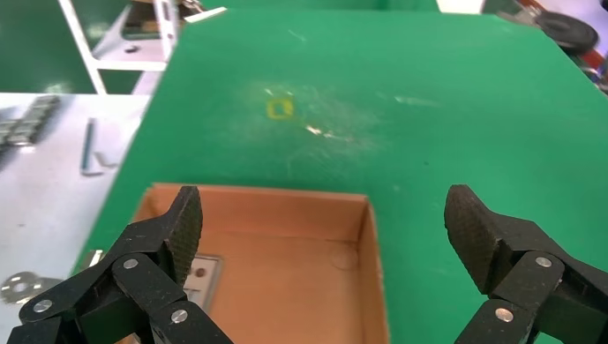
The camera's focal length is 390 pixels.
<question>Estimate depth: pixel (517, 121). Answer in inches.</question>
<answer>18.4 in</answer>
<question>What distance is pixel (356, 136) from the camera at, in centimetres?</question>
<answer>44.0 cm</answer>
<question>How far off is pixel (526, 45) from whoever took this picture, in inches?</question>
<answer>24.1 in</answer>
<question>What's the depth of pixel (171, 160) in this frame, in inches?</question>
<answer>16.2 in</answer>
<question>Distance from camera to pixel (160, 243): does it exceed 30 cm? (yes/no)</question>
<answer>No</answer>
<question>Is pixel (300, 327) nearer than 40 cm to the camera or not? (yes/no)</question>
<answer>Yes</answer>
